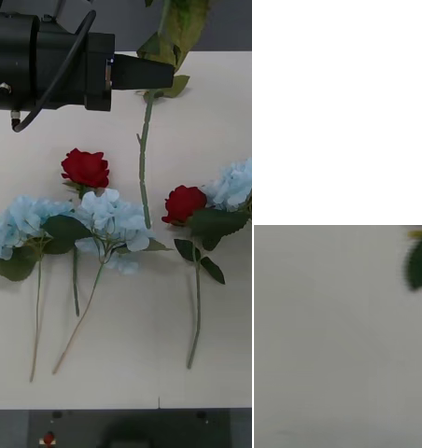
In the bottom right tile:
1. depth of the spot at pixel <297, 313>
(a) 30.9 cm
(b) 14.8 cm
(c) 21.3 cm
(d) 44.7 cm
(a)
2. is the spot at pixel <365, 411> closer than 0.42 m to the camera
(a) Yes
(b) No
(a)
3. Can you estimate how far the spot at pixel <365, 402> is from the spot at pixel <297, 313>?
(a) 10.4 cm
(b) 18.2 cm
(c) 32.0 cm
(a)
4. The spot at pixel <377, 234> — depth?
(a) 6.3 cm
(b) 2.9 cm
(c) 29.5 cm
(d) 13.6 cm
(c)
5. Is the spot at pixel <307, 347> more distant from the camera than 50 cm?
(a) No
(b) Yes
(a)
